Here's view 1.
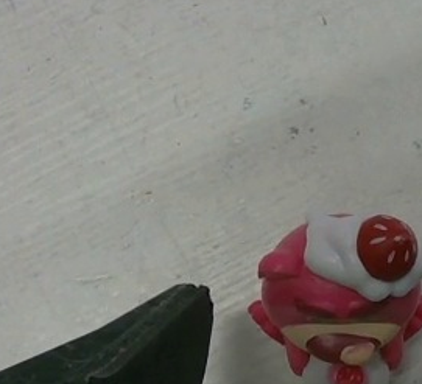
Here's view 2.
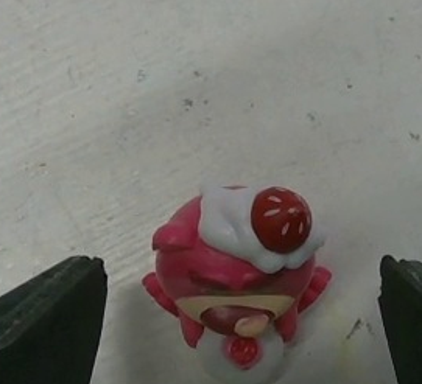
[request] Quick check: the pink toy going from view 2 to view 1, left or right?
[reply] right
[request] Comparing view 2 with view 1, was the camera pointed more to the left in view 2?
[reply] no
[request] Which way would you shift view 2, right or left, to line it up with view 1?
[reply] right
